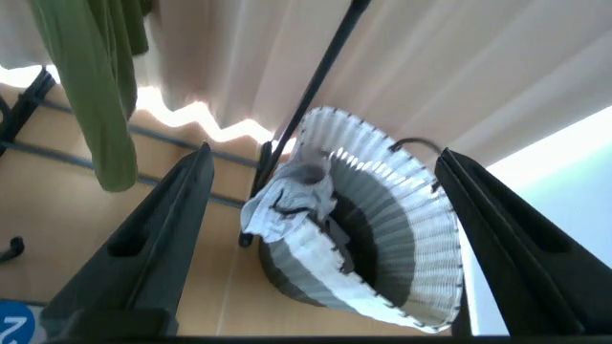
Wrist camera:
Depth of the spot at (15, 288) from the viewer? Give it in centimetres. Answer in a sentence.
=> The spot at (15, 288) sits 73.1 centimetres from the camera.
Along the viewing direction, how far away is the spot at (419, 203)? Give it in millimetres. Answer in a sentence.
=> The estimated depth of the spot at (419, 203) from the camera is 797 millimetres.
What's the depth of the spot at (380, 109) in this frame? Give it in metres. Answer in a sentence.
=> The depth of the spot at (380, 109) is 0.820 metres.
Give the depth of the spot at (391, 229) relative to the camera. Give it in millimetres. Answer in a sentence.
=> Relative to the camera, the spot at (391, 229) sits at a depth of 881 millimetres.
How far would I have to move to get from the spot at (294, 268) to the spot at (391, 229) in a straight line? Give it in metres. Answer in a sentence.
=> Between the spot at (294, 268) and the spot at (391, 229), the distance is 0.309 metres.
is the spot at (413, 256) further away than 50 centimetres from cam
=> Yes
